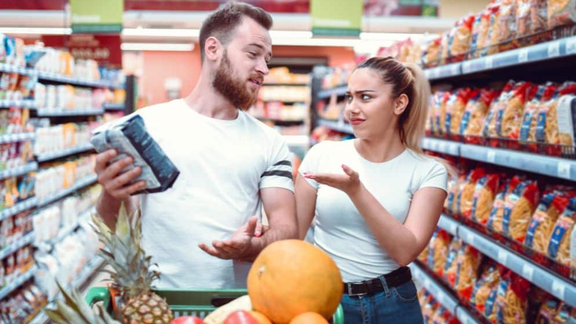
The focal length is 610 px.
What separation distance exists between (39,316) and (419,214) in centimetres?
392

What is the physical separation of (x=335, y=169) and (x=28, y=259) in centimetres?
368

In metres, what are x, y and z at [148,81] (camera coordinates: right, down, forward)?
(-3.78, -2.17, 16.56)

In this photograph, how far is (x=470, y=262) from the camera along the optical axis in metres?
3.41

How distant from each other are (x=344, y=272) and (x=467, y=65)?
1.70 m

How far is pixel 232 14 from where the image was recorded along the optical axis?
190 cm

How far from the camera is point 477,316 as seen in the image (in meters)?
3.22

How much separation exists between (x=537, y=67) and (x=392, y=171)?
5.19ft

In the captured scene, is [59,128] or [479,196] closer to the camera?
[479,196]

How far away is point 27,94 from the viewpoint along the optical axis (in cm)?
488

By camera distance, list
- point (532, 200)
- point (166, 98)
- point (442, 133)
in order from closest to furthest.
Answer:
point (532, 200) < point (442, 133) < point (166, 98)

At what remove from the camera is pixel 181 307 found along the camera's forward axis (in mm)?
1354

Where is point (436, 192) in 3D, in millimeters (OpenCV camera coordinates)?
(497, 101, 2056)

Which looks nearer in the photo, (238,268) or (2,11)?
(238,268)

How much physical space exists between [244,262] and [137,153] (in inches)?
23.2

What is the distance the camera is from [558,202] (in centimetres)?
258

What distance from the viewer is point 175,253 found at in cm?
179

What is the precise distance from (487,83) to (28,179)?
11.6 ft

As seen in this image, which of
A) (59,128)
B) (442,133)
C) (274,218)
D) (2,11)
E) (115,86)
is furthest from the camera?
(2,11)

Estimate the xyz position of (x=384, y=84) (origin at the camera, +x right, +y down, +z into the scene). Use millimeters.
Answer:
(339, -273, 2158)

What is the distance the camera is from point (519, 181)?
303cm

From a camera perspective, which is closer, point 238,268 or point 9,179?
point 238,268

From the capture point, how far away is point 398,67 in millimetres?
2194
